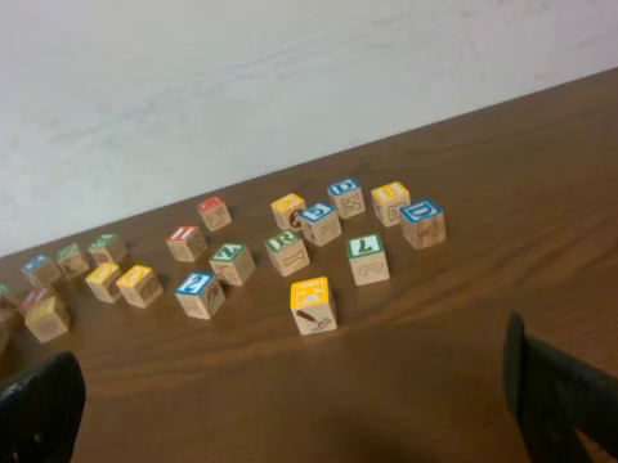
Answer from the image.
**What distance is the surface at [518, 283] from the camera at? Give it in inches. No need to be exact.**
13 in

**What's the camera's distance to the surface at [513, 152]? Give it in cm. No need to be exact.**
49 cm

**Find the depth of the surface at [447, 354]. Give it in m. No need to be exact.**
0.29 m

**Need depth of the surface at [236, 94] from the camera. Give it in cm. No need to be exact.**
56 cm

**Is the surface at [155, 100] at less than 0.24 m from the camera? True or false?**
false

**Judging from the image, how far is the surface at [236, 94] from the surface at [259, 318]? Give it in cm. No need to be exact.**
33 cm

